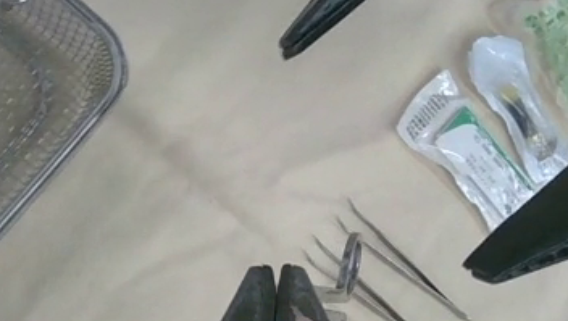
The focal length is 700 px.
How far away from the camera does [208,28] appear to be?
1.313ft

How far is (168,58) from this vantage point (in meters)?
0.389

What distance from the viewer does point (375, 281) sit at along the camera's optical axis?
42.5cm

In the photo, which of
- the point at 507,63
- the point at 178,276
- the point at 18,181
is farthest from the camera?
the point at 507,63

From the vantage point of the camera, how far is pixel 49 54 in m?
0.363

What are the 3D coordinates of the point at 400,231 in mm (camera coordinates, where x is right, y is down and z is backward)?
(73, 45, -436)

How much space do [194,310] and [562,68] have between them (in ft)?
0.980

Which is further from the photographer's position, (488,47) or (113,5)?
(488,47)

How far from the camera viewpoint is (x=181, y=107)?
0.389 meters

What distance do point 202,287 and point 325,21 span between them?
0.819 ft

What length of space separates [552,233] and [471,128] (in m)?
0.294

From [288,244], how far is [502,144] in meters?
0.168

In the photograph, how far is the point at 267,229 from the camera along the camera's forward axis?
1.314ft

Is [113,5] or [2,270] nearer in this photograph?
[2,270]

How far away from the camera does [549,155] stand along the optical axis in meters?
0.477

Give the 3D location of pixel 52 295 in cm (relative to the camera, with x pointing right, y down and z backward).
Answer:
(-11.8, 6.9, -35.1)

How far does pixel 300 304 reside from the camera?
0.114 meters

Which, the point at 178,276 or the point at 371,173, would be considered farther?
the point at 371,173

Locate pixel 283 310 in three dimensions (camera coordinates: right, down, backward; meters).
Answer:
(0.000, 0.024, -0.111)

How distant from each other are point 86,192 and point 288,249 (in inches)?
4.65

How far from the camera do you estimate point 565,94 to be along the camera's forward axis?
48.5 centimetres

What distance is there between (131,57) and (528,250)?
0.869 ft

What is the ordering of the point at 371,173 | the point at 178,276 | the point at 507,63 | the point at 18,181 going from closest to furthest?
the point at 18,181, the point at 178,276, the point at 371,173, the point at 507,63
